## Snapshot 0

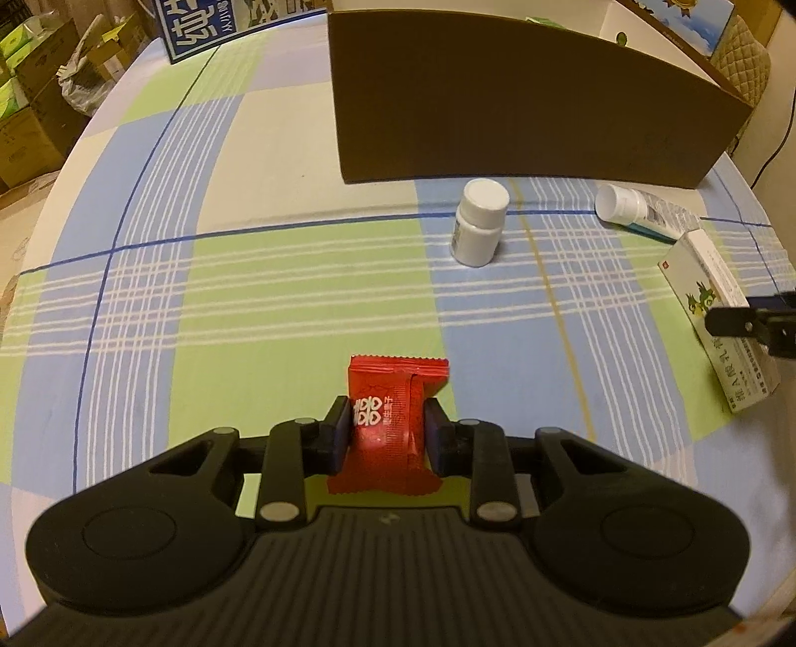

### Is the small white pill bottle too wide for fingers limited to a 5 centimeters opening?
No

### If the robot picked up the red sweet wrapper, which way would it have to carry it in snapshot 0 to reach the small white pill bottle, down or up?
up

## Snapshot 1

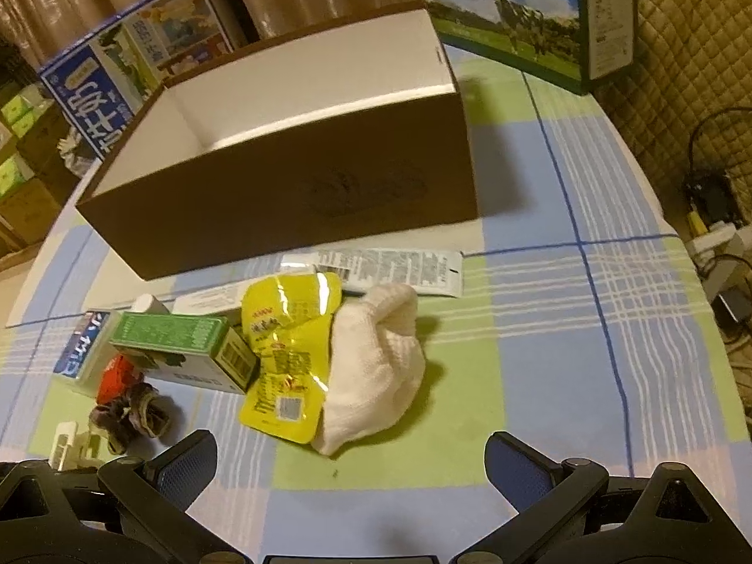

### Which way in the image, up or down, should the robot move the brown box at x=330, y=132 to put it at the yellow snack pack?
down

